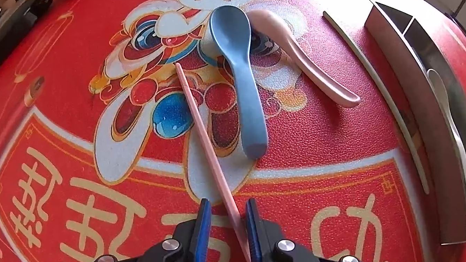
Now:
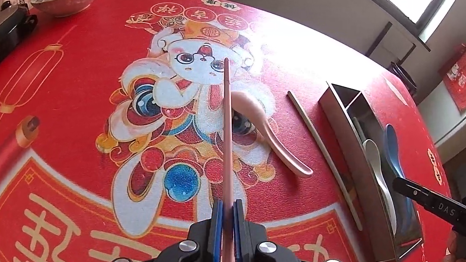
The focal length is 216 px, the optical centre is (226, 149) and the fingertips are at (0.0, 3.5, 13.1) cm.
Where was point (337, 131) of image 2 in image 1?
[390, 57]
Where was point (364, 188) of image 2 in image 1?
[430, 133]
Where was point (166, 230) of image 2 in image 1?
[147, 175]
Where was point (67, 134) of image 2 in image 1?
[65, 84]
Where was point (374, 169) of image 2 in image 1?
[443, 108]
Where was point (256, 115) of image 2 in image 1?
[280, 33]
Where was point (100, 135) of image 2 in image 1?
[94, 77]
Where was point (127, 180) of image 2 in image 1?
[112, 118]
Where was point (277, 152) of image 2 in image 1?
[309, 74]
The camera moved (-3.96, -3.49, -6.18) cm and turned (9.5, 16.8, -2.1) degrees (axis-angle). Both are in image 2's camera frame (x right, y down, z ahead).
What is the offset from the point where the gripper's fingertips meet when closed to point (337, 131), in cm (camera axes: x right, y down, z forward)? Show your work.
In image 1: (390, 57)
Lens distortion: too large to triangulate
Depth ≈ 29.1 cm
Right of the camera ≈ 16.6 cm
Down from the camera ≈ -2.7 cm
Offset = (right, down, depth) - fingertips = (16.6, -2.7, 29.1) - (0.0, 3.5, 13.1) = (16.6, -6.2, 16.0) cm
Between the fingers? no
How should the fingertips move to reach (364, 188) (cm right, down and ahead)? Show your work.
In image 1: (430, 133)
Lens distortion: too large to triangulate
Depth ≈ 23.7 cm
Right of the camera ≈ 18.1 cm
Down from the camera ≈ 5.1 cm
Offset = (right, down, depth) - fingertips = (18.1, 5.1, 23.7) - (0.0, 3.5, 13.1) = (18.1, 1.6, 10.6) cm
Between the fingers? no
